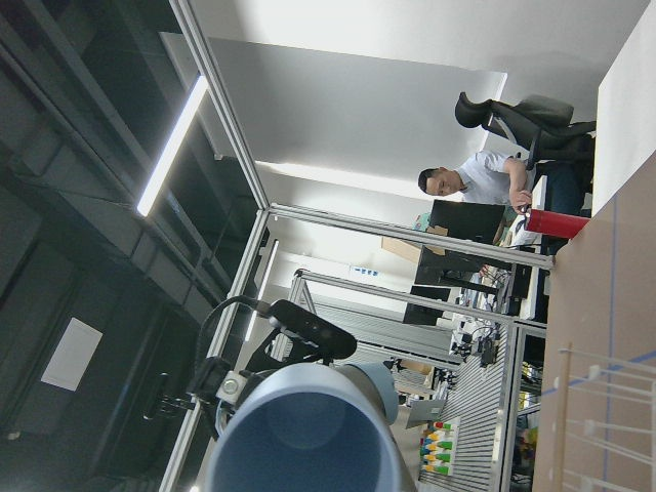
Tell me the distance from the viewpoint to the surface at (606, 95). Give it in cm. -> 139.5 centimeters
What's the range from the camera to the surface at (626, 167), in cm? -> 114.1 centimeters
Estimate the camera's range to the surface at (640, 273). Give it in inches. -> 30.5 inches
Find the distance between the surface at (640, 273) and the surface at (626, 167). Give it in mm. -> 484 millimeters
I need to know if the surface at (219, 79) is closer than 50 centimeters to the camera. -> No
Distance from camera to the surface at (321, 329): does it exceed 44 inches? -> No
